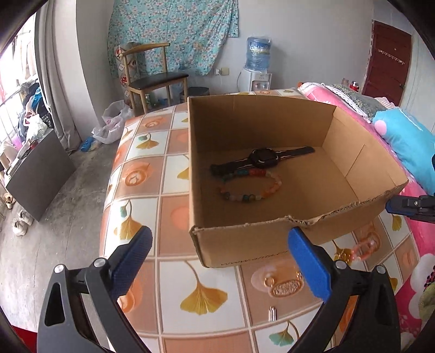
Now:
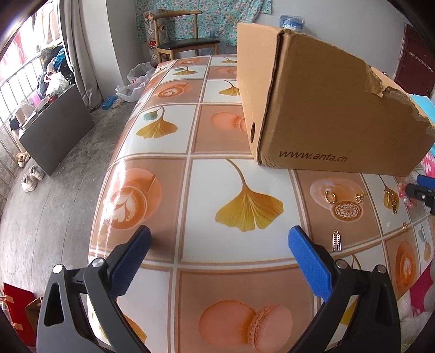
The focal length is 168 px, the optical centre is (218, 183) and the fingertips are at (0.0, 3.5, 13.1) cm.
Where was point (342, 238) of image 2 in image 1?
[278, 311]
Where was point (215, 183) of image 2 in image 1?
[178, 282]
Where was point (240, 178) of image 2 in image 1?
[195, 277]
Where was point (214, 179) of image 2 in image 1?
[176, 279]
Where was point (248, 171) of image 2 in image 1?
[201, 270]
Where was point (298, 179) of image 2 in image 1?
[242, 272]
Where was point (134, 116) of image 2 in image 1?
[109, 205]
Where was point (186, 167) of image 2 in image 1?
[156, 269]
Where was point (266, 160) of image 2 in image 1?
[212, 265]
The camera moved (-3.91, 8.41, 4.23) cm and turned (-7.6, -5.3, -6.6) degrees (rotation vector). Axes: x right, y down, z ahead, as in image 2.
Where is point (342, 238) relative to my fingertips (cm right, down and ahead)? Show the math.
Same point in image 1: (278, 311)
Lens distortion: too large to triangulate
Depth ≈ 10.6 cm
Right of the camera ≈ 10.3 cm
Down from the camera ≈ 4.6 cm
Offset = (right, down, depth) − fingertips = (10.3, 4.6, 10.6) − (0.0, 3.5, 13.1) = (10.3, 1.1, -2.5) cm
Is that point where the fingertips would close? no
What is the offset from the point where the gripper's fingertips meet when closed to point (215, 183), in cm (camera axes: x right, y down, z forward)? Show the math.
Same point in image 1: (178, 282)
Lens distortion: too large to triangulate
Depth ≈ 13.6 cm
Right of the camera = (x − centre x) × depth ÷ focal length = (215 − 218) × 13.6 ÷ 168 = -0.2 cm
Down from the camera = (y − centre y) × depth ÷ focal length = (183 − 183) × 13.6 ÷ 168 = 0.0 cm
Offset = (right, down, depth) − fingertips = (-0.2, 0.0, 13.6) − (0.0, 3.5, 13.1) = (-0.2, -3.5, 0.5) cm
Is that point where the fingertips would close? no
